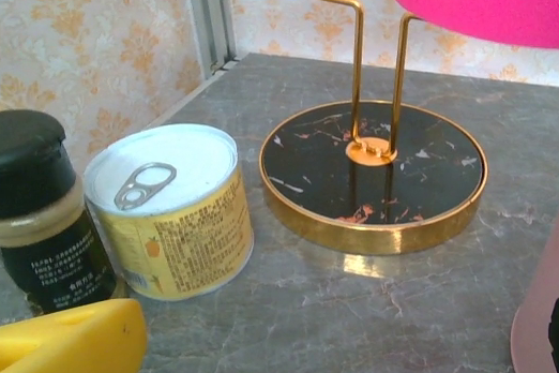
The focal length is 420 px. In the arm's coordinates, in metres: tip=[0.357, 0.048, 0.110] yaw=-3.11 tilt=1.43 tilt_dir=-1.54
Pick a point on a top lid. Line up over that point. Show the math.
Top lid: at (35, 175)
Going straight down, the gripper lands: below the picture
Error right in the picture ≈ -0.112 m
Error up in the picture ≈ 0.065 m
Picture right, in the arm's axes = (cos(yaw), sin(yaw)) = (cos(-3.11), sin(-3.11)) = (-1.000, -0.032)
Picture up, in the arm's axes = (-sin(yaw), cos(yaw)) = (0.032, -1.000)
Move = error right * picture right + error up * picture up = -0.112 * (-1.000, -0.032) + 0.065 * (0.032, -1.000) = (0.114, -0.061) m
Goal = tip + move = (0.357, 0.048) + (0.114, -0.061) = (0.471, -0.013) m
Length of the move = sqrt(0.114^2 + (-0.061)^2) = 0.129 m
Lined up before the move (within 0.02 m)? 0.129 >= 0.02, so no
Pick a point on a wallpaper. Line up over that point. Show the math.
Wallpaper: at (97, 46)
Going straight down, the gripper lands: below the picture
Error right in the picture ≈ -0.217 m
Error up in the picture ≈ 0.309 m
Picture right, in the arm's axes = (cos(yaw), sin(yaw)) = (cos(-3.11), sin(-3.11)) = (-1.000, -0.032)
Picture up, in the arm's axes = (-sin(yaw), cos(yaw)) = (0.032, -1.000)
Move = error right * picture right + error up * picture up = -0.217 * (-1.000, -0.032) + 0.309 * (0.032, -1.000) = (0.227, -0.302) m
Goal = tip + move = (0.357, 0.048) + (0.227, -0.302) = (0.584, -0.254) m
Length of the move = sqrt(0.227^2 + (-0.302)^2) = 0.378 m
Lined up before the move (within 0.02 m)? 0.378 >= 0.02, so no
